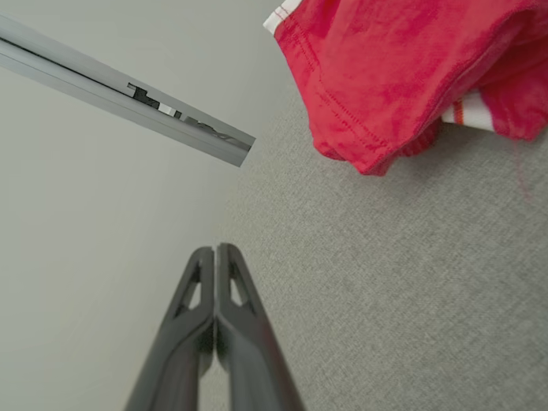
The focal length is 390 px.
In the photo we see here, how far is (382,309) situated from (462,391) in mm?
56

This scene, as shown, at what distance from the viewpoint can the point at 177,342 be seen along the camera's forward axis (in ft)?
0.228

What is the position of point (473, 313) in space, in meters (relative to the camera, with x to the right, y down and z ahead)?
(0.080, 0.044, 0.172)

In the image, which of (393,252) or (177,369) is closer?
(177,369)

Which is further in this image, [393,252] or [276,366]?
[393,252]

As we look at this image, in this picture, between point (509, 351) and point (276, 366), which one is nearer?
point (276, 366)

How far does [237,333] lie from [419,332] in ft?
0.470

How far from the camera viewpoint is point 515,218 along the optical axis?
169mm

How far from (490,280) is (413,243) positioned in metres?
0.046

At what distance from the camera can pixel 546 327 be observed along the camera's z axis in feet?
0.485

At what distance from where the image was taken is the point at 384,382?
0.199 meters

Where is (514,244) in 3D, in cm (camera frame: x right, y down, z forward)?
(9.3, 1.5, 16.7)

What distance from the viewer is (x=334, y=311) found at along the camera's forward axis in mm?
247

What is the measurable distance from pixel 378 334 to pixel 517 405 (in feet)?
0.233

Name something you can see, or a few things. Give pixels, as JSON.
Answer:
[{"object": "garment", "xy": [440, 27]}]

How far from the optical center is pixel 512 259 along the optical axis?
16.5cm

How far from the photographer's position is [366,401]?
8.02 inches

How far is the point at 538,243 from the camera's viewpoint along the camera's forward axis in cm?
15.9
